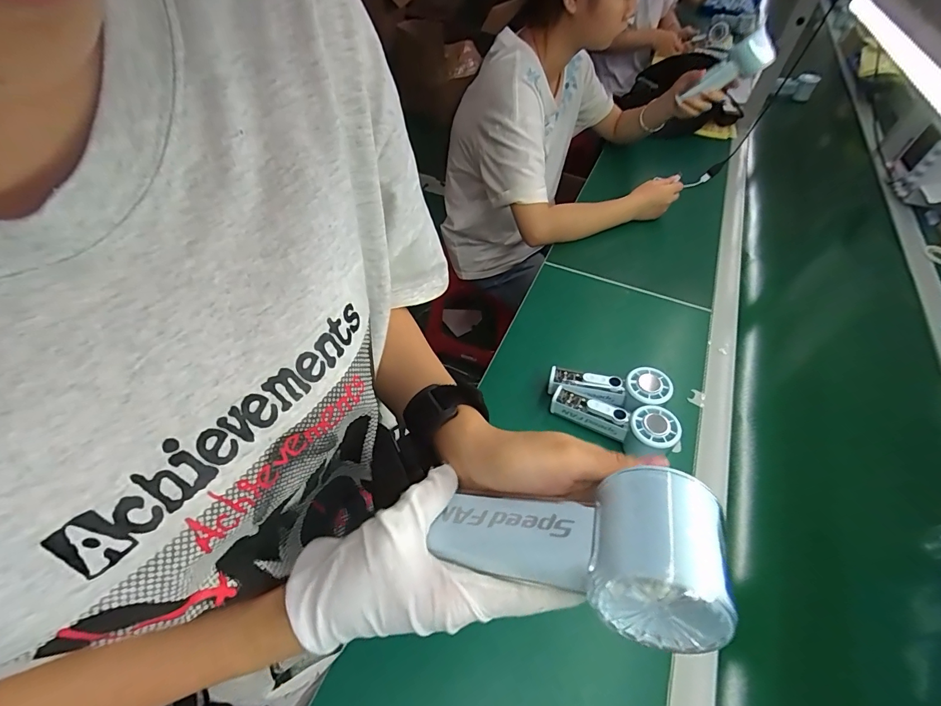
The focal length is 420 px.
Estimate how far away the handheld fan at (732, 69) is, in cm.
74.6
